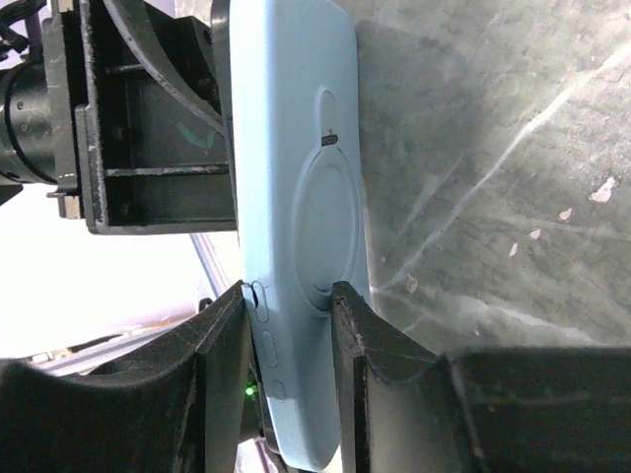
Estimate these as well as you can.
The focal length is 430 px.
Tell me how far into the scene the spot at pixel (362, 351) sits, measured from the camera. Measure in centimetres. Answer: 8
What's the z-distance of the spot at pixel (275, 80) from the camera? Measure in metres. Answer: 0.11
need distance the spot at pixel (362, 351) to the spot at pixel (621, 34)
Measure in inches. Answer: 3
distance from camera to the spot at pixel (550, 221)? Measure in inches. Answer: 4
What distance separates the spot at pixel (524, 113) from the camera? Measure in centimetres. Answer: 11
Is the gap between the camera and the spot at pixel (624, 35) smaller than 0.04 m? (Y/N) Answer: N
